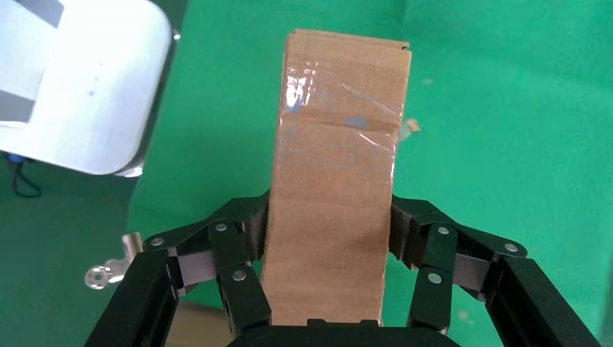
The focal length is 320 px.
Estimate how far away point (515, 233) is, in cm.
35.7
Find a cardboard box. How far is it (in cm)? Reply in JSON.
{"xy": [326, 251], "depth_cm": 13.3}
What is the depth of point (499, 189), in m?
0.360
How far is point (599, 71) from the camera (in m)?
0.367
